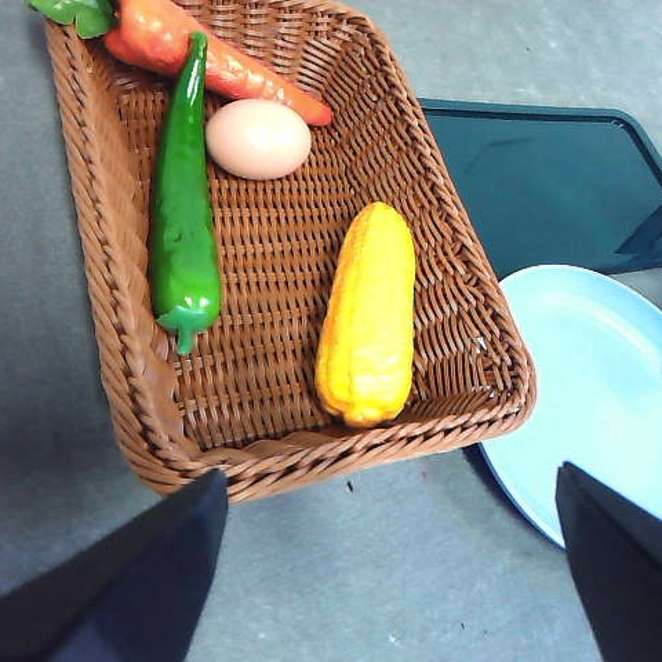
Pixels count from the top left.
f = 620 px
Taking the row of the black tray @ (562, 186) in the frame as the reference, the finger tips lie below it.
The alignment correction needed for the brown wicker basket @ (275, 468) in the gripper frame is 0.05 m left and 0.06 m down.
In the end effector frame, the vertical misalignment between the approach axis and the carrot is 0.08 m up.
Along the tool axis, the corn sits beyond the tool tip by 0.19 m.
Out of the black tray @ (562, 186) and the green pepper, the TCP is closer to the green pepper.
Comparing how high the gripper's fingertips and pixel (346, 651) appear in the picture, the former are higher.
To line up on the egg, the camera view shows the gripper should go up.
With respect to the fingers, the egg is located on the left.
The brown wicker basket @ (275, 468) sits 0.13 m from the gripper's fingertips.
